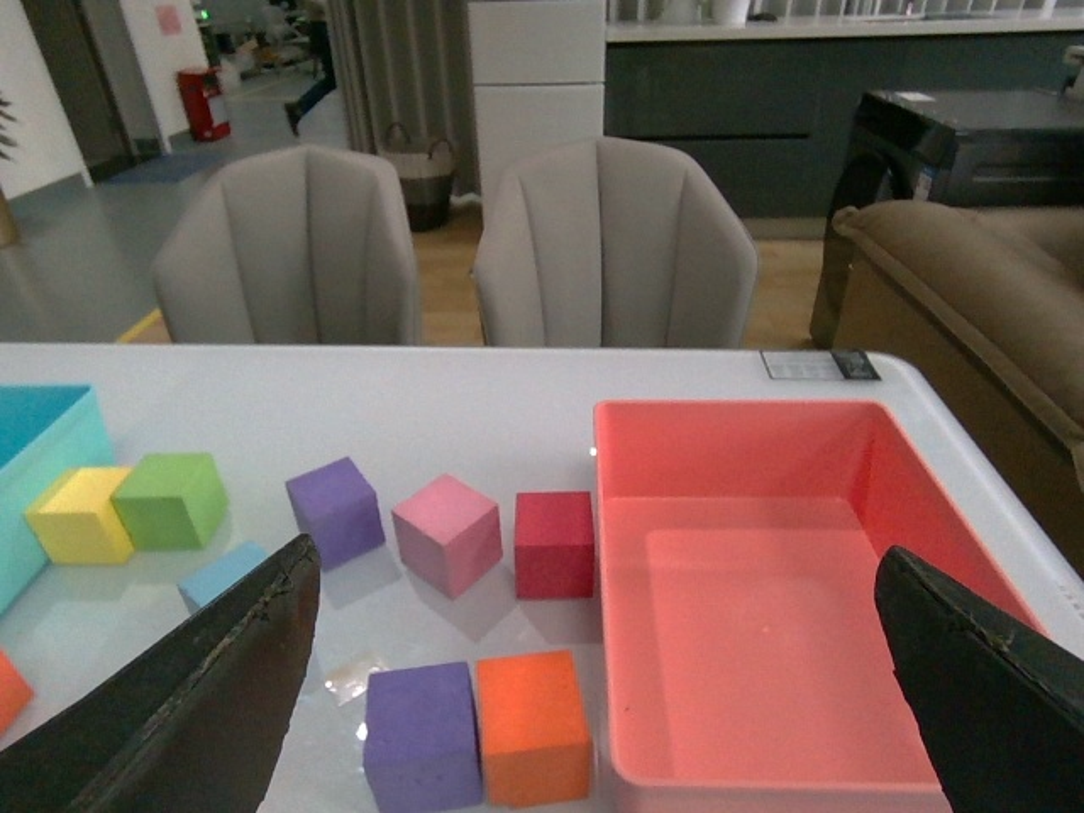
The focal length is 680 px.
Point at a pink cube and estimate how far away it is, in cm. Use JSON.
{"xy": [449, 524], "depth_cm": 52.1}
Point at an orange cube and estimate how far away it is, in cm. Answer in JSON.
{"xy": [536, 735], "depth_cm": 37.1}
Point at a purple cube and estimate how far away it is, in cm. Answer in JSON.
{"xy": [424, 766], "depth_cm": 36.6}
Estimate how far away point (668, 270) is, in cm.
114.1
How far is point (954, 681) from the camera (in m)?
0.08
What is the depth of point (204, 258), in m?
1.16
